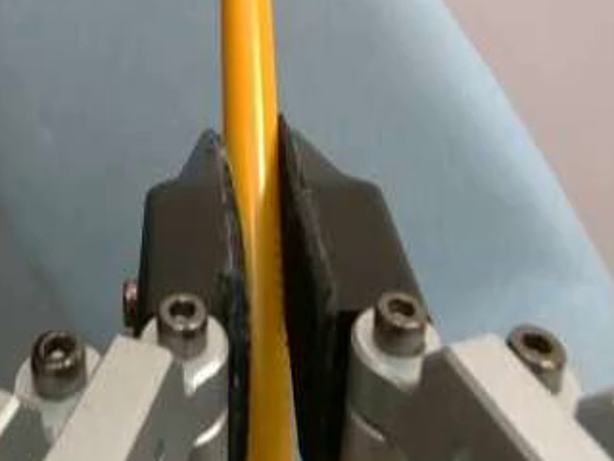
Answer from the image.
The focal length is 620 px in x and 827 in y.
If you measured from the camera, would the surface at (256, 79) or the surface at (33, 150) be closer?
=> The surface at (256, 79)
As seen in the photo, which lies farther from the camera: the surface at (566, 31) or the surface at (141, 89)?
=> The surface at (566, 31)
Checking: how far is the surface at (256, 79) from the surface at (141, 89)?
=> 40.9 centimetres
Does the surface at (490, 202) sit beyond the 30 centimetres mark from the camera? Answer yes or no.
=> Yes
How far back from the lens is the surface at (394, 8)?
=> 52.1 centimetres
